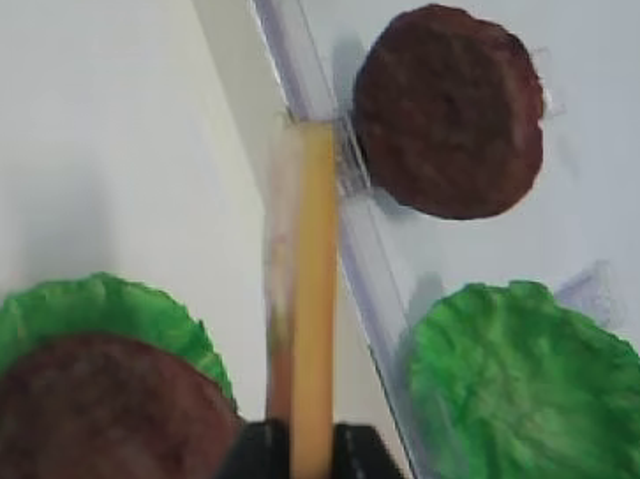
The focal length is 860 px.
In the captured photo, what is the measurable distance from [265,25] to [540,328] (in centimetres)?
15.9

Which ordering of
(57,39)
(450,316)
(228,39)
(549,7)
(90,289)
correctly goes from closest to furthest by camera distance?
1. (90,289)
2. (57,39)
3. (228,39)
4. (450,316)
5. (549,7)

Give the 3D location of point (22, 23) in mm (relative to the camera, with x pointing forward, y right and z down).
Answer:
(298, -102, -74)

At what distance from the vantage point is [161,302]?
286mm

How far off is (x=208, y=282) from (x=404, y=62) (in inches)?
4.48

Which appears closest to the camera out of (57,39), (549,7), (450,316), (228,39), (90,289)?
(90,289)

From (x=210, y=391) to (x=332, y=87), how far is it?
0.478 feet

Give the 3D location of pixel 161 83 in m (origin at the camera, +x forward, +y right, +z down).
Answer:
(0.325, -0.060, -0.059)

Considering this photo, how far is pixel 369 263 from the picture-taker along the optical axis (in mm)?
373

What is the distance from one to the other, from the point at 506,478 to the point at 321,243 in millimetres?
306

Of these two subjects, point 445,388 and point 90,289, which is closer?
point 90,289

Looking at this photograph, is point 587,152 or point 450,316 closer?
point 450,316

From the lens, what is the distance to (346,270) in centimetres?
34.9

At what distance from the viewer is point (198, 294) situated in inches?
12.79

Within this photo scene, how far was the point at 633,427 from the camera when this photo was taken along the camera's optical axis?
33.2 centimetres

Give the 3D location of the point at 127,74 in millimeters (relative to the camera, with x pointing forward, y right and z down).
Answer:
(318, -71, -60)

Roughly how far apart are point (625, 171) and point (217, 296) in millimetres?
275

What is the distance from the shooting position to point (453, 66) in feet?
1.057

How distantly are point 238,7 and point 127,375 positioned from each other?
0.148 meters

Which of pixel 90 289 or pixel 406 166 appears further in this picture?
pixel 406 166

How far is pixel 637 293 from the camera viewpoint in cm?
49.1

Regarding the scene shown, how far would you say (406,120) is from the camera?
348mm

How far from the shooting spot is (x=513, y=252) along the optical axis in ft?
1.423
